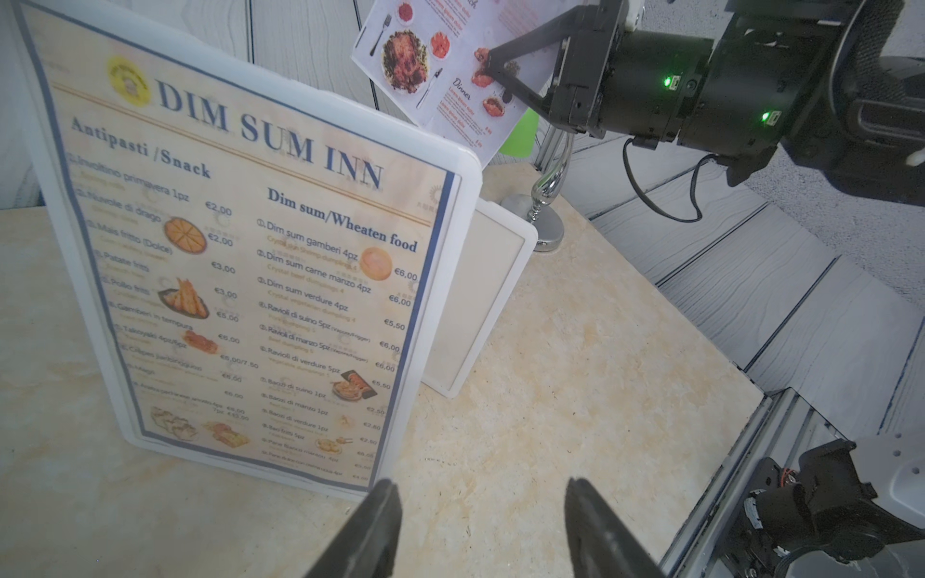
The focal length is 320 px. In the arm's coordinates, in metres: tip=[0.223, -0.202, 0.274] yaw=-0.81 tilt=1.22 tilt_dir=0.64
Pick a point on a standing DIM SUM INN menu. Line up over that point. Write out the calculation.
Standing DIM SUM INN menu: at (241, 280)
Where the gripper would land: (383, 573)
Error right in the picture ~ -0.124 m
Error up in the picture ~ 0.115 m
Picture right, in the arm's axes = (cos(yaw), sin(yaw)) = (cos(-0.81), sin(-0.81)) = (0.689, -0.724)
Picture up, in the arm's axes = (-sin(yaw), cos(yaw)) = (0.724, 0.689)
Move = error right * picture right + error up * picture up = -0.124 * (0.689, -0.724) + 0.115 * (0.724, 0.689) = (-0.002, 0.169) m
New position = tip + move = (0.223, -0.202) + (-0.002, 0.169) = (0.221, -0.033) m
Distance to move = sqrt((-0.002)**2 + 0.169**2) = 0.169 m
Lined up before moving (within 0.02 m)? 0.169 >= 0.02, so no
